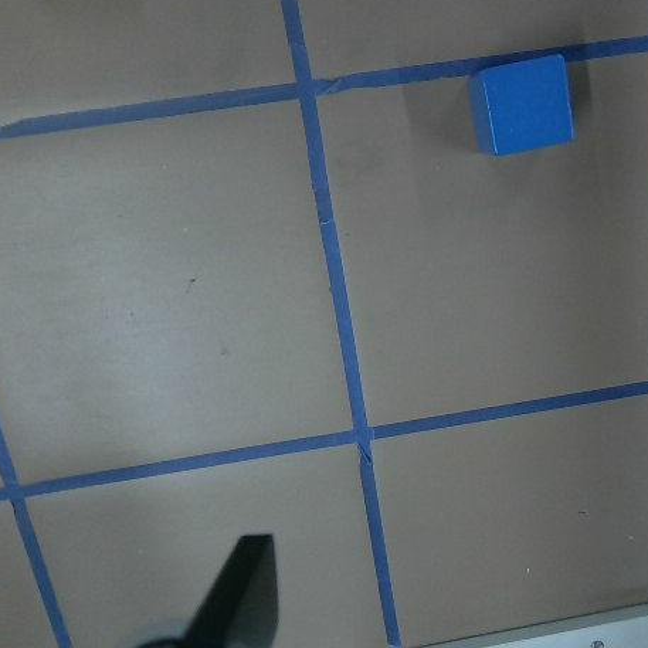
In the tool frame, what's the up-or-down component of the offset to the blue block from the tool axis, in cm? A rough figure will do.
16 up

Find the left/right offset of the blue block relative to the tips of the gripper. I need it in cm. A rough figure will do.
4 to the right

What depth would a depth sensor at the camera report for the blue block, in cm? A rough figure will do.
39

